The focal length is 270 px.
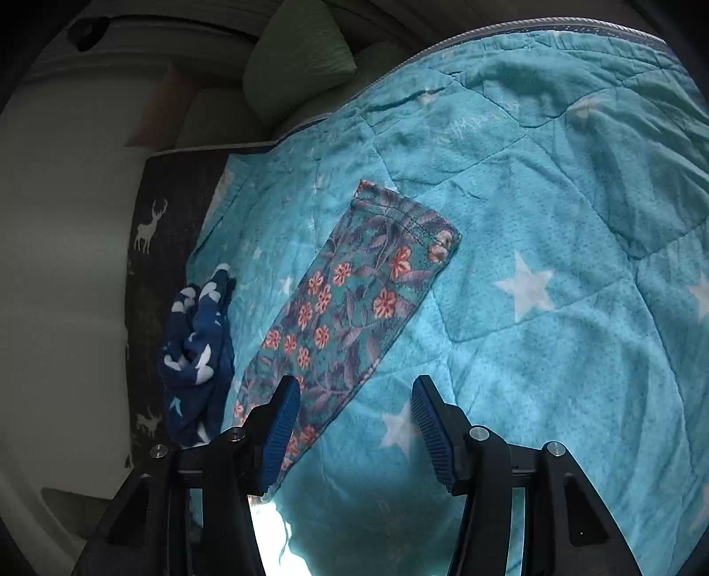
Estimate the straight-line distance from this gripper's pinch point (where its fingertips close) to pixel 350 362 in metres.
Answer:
0.035

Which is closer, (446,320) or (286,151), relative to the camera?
(446,320)

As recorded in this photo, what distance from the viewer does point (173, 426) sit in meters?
0.324

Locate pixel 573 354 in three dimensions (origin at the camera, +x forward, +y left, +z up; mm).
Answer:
(81, -84, -17)

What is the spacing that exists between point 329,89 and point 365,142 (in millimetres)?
479

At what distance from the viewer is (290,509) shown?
6.59 inches

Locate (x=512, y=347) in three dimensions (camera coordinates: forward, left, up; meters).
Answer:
(0.102, -0.066, -0.015)

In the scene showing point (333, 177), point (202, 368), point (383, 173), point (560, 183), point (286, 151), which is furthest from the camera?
point (286, 151)

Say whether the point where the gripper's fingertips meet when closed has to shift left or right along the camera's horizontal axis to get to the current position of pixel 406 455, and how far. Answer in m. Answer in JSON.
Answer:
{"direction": "right", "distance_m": 0.023}

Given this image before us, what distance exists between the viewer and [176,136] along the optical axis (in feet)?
2.567

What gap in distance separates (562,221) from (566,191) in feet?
0.054

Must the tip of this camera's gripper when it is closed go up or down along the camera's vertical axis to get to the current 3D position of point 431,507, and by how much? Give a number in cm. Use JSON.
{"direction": "down", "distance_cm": 5.4}

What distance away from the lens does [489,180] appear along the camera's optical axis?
125mm

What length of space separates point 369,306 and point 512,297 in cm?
8.4

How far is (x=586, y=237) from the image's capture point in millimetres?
83

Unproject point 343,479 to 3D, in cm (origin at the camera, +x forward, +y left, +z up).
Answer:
(14.0, 0.8, -9.8)

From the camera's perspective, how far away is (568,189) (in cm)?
9.0

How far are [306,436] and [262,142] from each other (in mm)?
819

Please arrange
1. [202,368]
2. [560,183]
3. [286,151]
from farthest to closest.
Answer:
[286,151] → [202,368] → [560,183]

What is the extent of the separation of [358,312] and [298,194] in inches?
8.89

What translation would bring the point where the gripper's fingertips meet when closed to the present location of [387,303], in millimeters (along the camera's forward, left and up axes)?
(25, -17, 41)

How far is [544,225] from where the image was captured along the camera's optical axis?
10.0 centimetres

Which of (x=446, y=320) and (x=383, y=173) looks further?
(x=383, y=173)

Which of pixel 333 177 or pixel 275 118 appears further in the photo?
pixel 275 118

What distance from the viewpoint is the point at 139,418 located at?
3.398 feet

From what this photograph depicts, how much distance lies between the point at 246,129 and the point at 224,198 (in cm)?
34.1

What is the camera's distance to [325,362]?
181mm
